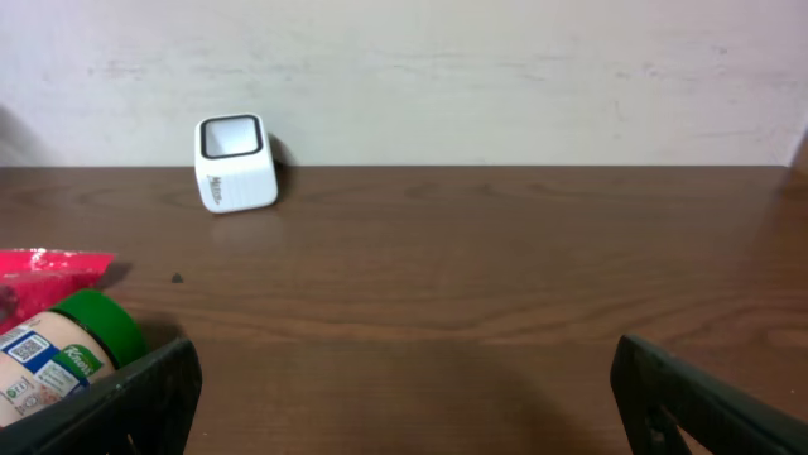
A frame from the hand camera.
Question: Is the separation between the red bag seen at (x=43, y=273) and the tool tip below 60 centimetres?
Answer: Yes.

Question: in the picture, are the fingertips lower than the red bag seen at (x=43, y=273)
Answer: Yes.

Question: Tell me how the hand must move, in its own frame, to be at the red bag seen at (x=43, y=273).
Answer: 30.0 centimetres to the left, then 10.7 centimetres down, then 21.9 centimetres forward.

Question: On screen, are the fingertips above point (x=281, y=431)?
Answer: Yes.

